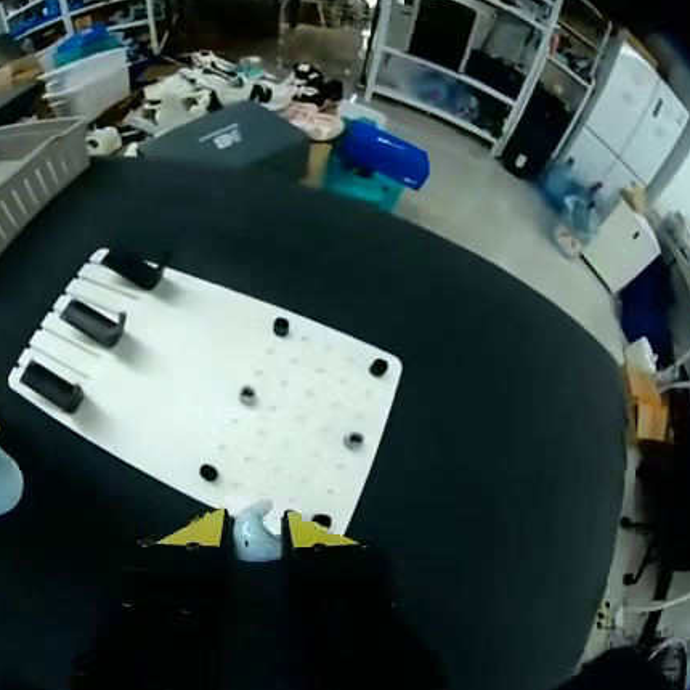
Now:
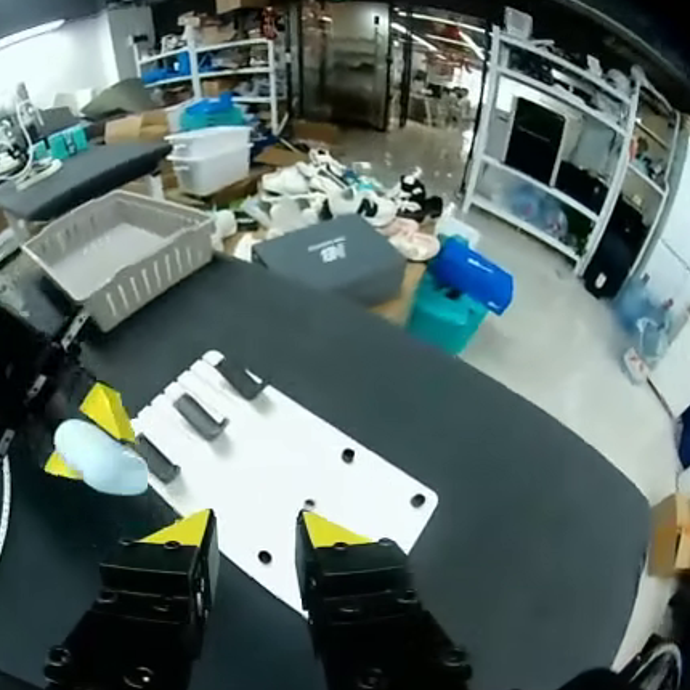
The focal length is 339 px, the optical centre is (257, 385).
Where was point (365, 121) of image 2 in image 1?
[252, 28]
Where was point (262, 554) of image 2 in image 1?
[205, 469]
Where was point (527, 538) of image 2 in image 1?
[509, 396]
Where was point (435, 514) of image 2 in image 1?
[402, 382]
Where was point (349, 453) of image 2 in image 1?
[281, 324]
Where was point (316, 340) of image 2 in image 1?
[219, 212]
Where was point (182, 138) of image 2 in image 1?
[55, 74]
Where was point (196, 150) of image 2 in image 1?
[71, 81]
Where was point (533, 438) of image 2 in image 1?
[489, 289]
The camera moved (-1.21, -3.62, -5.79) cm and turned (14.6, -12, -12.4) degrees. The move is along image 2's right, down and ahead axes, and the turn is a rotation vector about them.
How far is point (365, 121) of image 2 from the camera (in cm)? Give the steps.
In image 1: (252, 28)
Lens distortion: too large to triangulate
Depth by eye ≈ 381.2 cm
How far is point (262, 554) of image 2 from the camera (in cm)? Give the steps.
In image 1: (205, 469)
Lens distortion: too large to triangulate
Depth by eye ≈ 25.6 cm
